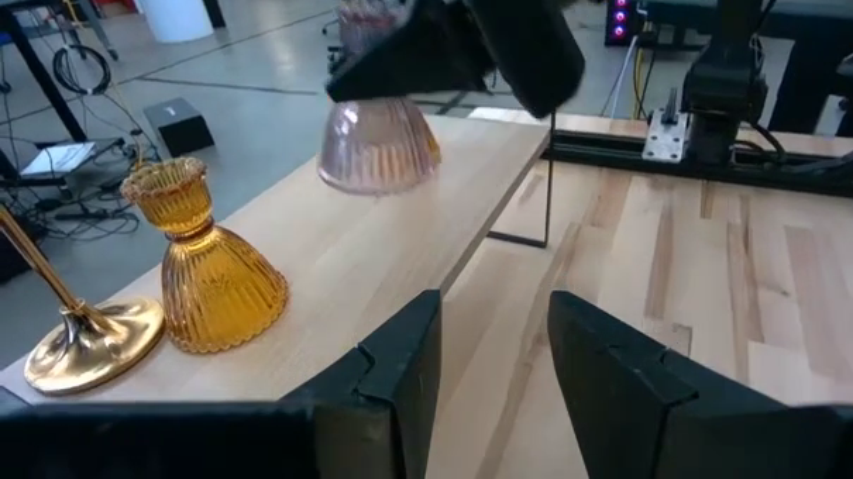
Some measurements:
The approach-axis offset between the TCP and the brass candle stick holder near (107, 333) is 11.4 cm.
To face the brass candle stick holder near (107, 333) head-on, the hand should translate 19.9 cm to the left and 8.1 cm down.
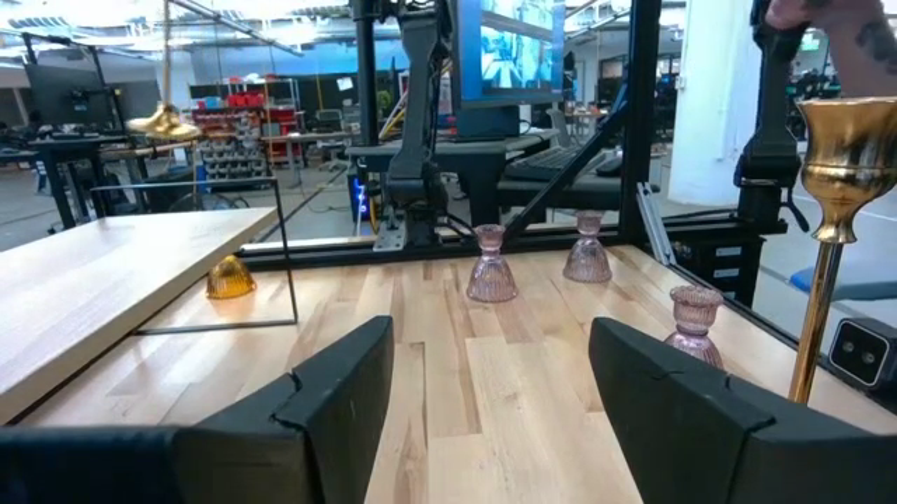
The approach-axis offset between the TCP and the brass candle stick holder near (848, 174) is 4.2 cm.
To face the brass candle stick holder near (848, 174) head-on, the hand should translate 11.1 cm to the right and 3.2 cm up.
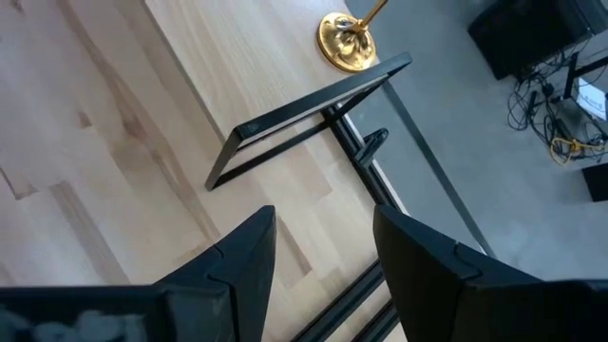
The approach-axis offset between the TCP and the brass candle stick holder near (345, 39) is 23.2 cm.
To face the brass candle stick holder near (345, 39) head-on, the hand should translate 3.1 cm to the right and 6.8 cm up.
